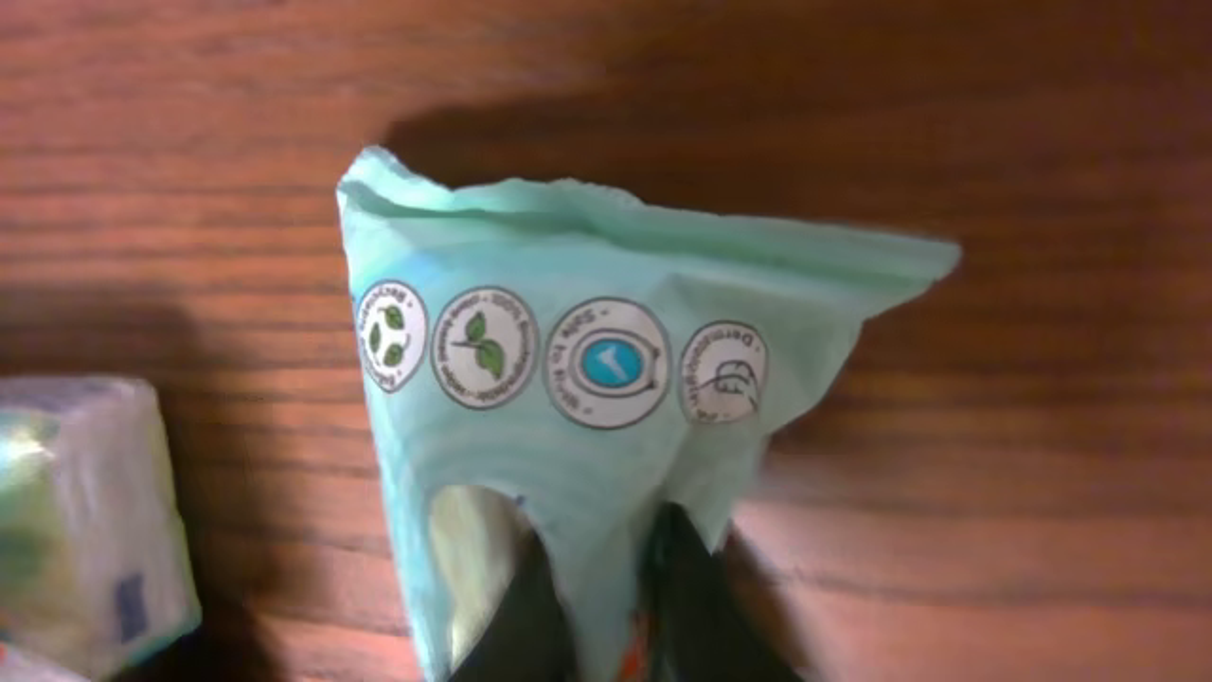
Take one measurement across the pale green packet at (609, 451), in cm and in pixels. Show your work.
Actual size ≈ 6.1 cm
Opposite edges: (577, 644), (650, 206)
Size in the image = √((650 − 577)² + (644 − 206)²) = 444 px
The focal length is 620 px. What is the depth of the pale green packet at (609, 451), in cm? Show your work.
Distance = focal length × actual size ÷ size in the image = 620 × 6.1 ÷ 444 = 8.5 cm
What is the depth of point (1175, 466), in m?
0.095
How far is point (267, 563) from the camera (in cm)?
12.3
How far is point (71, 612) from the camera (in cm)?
10.3
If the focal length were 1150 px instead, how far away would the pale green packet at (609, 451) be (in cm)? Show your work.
Distance = focal length × actual size ÷ size in the image = 1150 × 6.1 ÷ 444 = 15.8 cm
